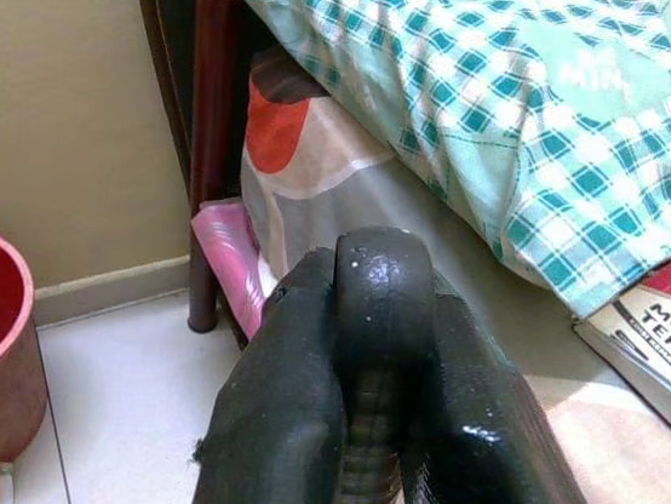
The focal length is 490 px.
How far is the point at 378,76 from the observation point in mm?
347

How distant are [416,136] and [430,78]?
0.037 m

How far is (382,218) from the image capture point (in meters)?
0.373

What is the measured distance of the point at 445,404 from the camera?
0.060 m

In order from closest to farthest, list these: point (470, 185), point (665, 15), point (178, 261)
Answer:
point (470, 185) → point (665, 15) → point (178, 261)

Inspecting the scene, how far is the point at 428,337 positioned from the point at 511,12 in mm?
329

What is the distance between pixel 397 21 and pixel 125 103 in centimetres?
42.8

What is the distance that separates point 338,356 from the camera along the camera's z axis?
2.59 inches

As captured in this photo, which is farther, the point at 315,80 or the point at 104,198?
the point at 104,198

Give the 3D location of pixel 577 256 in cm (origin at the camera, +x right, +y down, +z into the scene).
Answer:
(12.2, 0.2, 25.0)

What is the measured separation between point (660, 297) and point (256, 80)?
1.285 feet

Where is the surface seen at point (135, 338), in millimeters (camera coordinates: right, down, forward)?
(-344, 149, 837)

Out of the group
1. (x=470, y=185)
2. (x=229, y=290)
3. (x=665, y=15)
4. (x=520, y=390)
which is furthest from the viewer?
(x=229, y=290)

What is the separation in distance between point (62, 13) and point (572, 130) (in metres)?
0.532

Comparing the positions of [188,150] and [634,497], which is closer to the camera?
[634,497]

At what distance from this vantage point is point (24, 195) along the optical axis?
0.659 m

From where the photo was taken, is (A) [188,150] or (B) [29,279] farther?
(A) [188,150]

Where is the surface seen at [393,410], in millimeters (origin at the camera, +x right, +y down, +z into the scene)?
(8, 23, 71)

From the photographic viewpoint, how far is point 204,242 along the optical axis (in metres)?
0.603

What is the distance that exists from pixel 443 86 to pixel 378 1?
3.70 inches

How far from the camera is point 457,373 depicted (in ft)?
0.205

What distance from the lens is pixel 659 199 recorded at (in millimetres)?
287

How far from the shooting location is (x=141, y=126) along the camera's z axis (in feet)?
2.169
